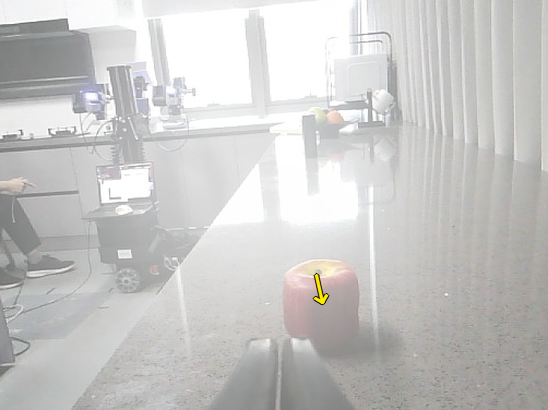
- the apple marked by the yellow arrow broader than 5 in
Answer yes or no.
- No
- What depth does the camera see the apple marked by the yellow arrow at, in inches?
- Approximately 16.0 in
